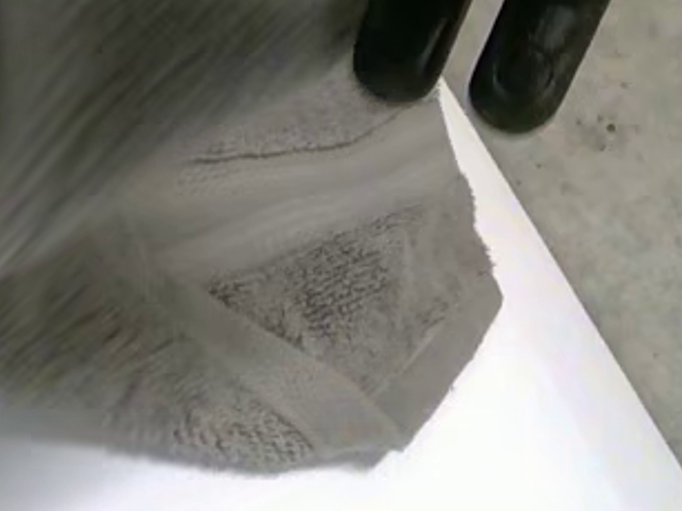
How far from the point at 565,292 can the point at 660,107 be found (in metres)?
0.134

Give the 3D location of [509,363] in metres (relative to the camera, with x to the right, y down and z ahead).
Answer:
(0.079, 0.050, 0.439)

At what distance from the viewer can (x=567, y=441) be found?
0.450 metres

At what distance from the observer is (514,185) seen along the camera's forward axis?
625 millimetres

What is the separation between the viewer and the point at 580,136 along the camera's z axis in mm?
605

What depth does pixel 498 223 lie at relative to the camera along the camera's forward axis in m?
0.560

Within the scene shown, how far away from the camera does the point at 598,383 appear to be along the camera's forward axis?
0.541 meters

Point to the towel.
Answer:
(289,296)

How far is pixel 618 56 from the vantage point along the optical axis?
0.590 m

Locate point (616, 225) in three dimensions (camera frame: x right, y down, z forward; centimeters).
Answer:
(17.9, -2.1, 60.1)

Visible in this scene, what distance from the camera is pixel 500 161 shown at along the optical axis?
0.628 meters

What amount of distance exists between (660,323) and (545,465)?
223mm

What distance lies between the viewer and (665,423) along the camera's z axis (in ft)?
1.972
